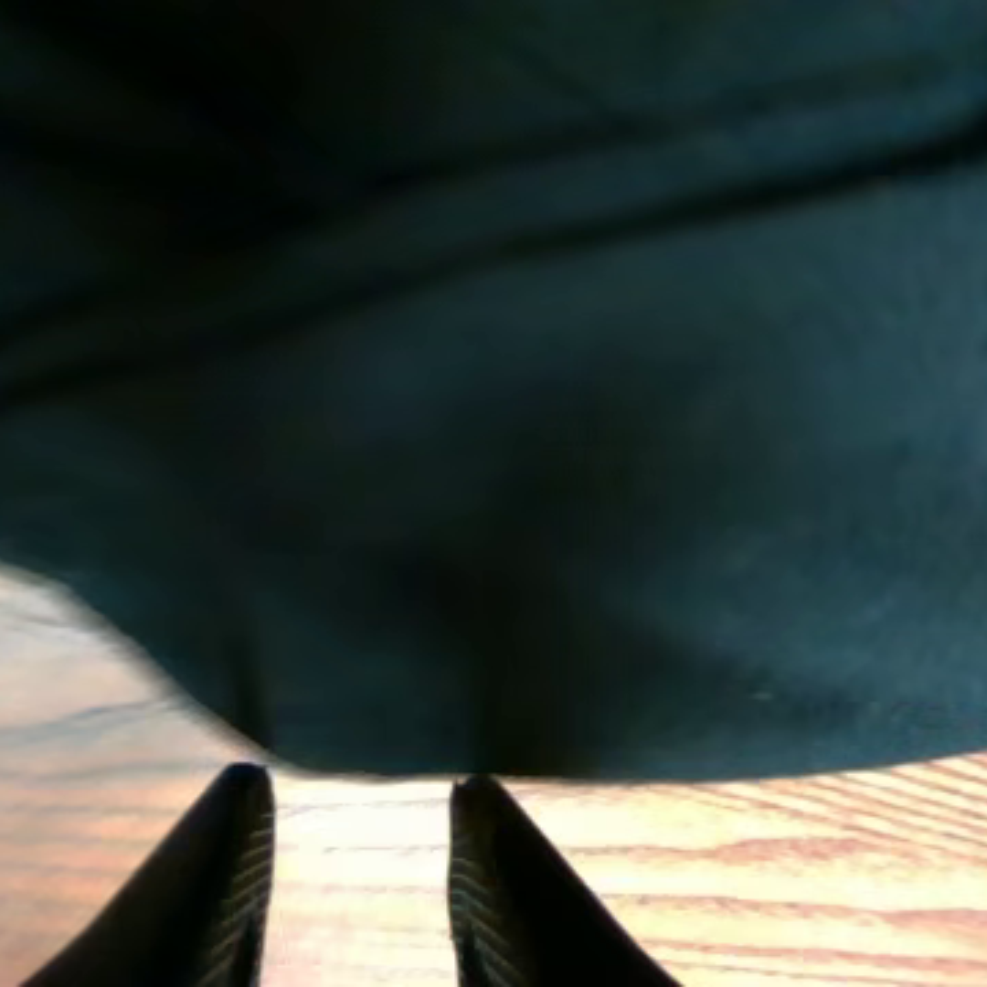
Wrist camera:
Centering the tool tip on the dark fabric located at (579, 371) calls for a sideways translation of 23 millimeters to the right.
The along-axis distance from the fingertips to the dark fabric located at (579, 371) works out to 17 millimeters.
The gripper's vertical error to the dark fabric located at (579, 371), expressed in its own frame, is 43 millimeters up.
